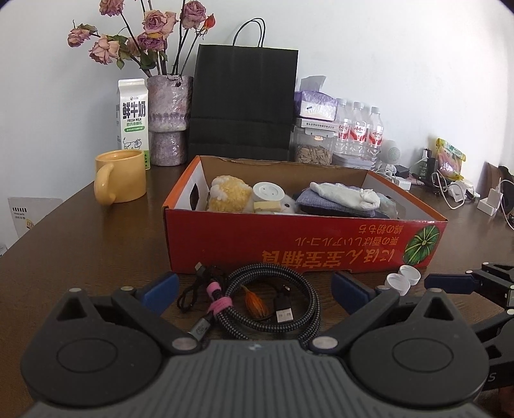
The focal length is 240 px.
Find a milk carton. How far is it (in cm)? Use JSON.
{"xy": [132, 92], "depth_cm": 45.9}
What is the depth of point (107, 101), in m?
0.592
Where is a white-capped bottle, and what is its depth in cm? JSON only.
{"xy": [357, 128], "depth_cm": 64.8}
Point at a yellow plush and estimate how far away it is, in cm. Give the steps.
Position in the image: (231, 195)
Edges: (209, 193), (252, 193)
Span in the image = 252 - 209 = 43 px
True span ≈ 5.3 cm
Depth = focal length × true span / span in the image = 240 × 5.3 / 43 = 29.6 cm
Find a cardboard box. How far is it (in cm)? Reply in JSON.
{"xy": [229, 241], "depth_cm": 21.1}
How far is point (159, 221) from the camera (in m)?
0.326
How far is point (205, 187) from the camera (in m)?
0.393
